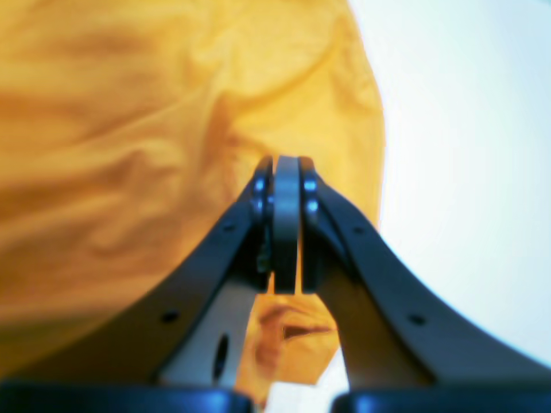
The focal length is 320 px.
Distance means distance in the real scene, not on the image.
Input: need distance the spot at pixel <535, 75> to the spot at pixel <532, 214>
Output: Approx. 11.8 cm
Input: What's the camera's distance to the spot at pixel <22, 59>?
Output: Approx. 18.6 cm
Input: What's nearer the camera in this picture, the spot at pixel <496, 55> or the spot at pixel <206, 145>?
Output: The spot at pixel <206, 145>
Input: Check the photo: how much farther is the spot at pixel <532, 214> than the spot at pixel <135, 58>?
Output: Approx. 5.1 cm
